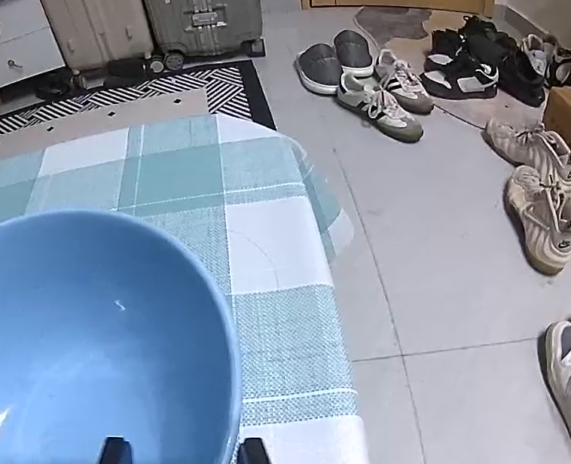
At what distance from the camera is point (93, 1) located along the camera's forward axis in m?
1.388

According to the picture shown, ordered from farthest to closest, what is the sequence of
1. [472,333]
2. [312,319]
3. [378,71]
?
[378,71]
[472,333]
[312,319]

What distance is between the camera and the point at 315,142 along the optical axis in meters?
1.265

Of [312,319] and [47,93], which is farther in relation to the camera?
[47,93]

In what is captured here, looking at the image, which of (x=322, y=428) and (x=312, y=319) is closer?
(x=322, y=428)

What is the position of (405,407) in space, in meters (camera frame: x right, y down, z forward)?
(0.219, 0.290, 0.747)

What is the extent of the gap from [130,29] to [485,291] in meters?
1.397

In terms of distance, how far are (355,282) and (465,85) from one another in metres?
0.913

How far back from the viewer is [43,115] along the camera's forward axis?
150.5 cm

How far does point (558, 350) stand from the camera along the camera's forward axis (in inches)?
29.98

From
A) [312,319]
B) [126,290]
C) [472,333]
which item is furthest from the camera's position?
[472,333]

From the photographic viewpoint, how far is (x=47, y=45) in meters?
1.472

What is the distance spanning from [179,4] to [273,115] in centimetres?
55.0

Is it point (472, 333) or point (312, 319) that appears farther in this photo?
point (472, 333)

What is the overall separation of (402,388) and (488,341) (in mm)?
215

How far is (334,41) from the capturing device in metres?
1.615

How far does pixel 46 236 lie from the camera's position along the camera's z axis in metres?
0.194

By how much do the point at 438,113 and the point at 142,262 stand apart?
4.498 feet

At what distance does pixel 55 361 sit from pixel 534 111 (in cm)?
165.2

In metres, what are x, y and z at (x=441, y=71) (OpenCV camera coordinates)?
(0.555, -0.574, 1.487)

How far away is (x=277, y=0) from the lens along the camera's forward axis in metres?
2.036

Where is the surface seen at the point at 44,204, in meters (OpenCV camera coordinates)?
(-0.195, -0.030, 0.345)

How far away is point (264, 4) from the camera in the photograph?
2.046 m
